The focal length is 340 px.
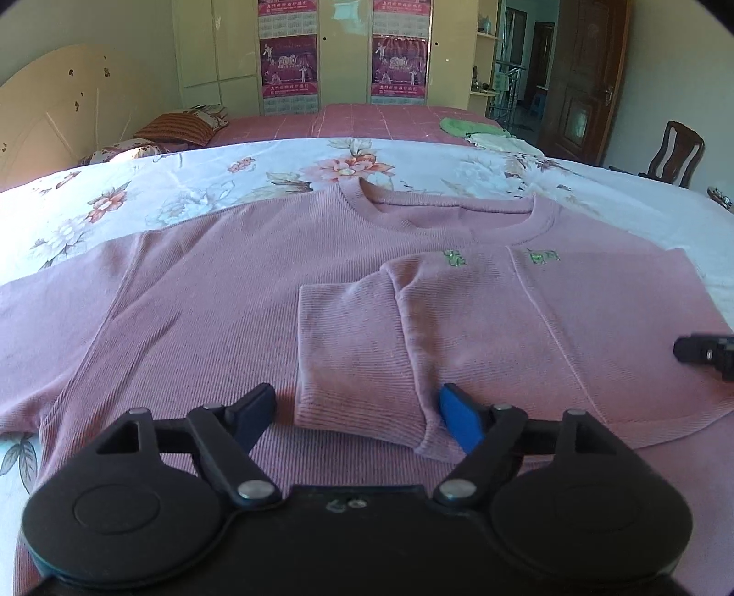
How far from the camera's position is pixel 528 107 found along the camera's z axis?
3.63m

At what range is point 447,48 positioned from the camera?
179.2 centimetres

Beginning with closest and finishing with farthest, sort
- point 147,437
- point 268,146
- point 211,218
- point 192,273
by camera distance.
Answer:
point 147,437 < point 192,273 < point 211,218 < point 268,146

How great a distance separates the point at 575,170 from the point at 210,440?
51.4 centimetres

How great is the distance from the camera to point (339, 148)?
37.1cm

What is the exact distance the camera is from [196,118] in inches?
53.55

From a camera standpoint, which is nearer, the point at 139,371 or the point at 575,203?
the point at 139,371

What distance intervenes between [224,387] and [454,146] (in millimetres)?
396

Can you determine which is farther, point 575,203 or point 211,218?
point 575,203

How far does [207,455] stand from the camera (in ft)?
0.23

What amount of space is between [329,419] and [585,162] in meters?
3.20

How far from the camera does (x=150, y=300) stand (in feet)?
0.63

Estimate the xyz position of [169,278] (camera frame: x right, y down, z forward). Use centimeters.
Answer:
(-13.0, -2.2, 20.8)

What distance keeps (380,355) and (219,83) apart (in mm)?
2503

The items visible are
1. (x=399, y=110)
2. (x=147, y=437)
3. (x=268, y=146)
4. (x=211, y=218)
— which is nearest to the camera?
(x=147, y=437)

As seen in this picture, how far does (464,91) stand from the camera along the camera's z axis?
2.04 metres

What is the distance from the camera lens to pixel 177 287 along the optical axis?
20.2cm

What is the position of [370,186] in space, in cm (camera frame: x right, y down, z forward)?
(1.1, -11.1, 29.0)

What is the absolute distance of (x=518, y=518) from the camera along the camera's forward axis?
48 millimetres

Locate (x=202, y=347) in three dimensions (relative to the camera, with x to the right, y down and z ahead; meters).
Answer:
(-0.083, 0.019, 0.168)

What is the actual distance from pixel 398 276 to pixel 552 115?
355.5 centimetres

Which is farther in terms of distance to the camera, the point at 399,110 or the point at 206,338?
the point at 399,110

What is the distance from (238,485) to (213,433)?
2.6 cm
